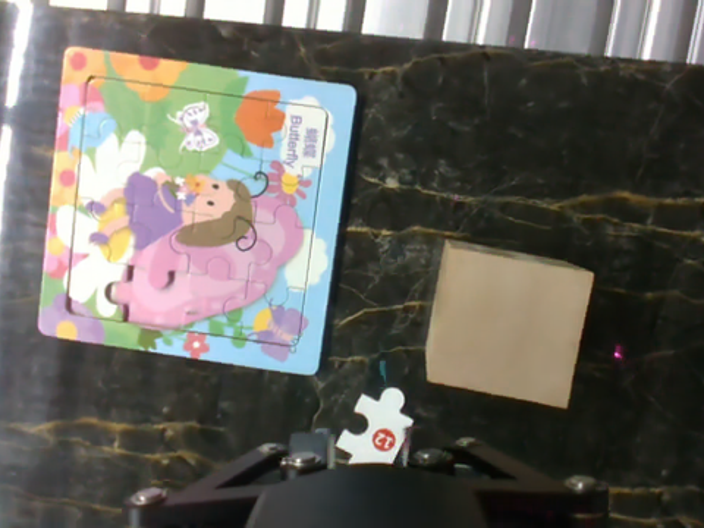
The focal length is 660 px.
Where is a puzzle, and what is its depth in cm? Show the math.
Position in the image: (203, 147)
Endpoints: (171, 354), (212, 66)
Apparent size = √((212 - 171)² + (354 - 66)²) = 291 px
Actual size ≈ 14.8 cm
Distance from the camera = focal length × actual size / apparent size = 660 × 14.8 / 291 = 33.6 cm
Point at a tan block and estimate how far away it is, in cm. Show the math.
Position in the image: (512, 295)
Endpoints: (433, 309), (580, 338)
Apparent size = √((580 - 433)² + (338 - 309)²) = 150 px
Actual size ≈ 6.1 cm
Distance from the camera = focal length × actual size / apparent size = 660 × 6.1 / 150 = 26.8 cm
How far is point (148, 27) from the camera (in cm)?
33.5
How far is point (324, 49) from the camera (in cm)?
33.0
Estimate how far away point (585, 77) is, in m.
0.324
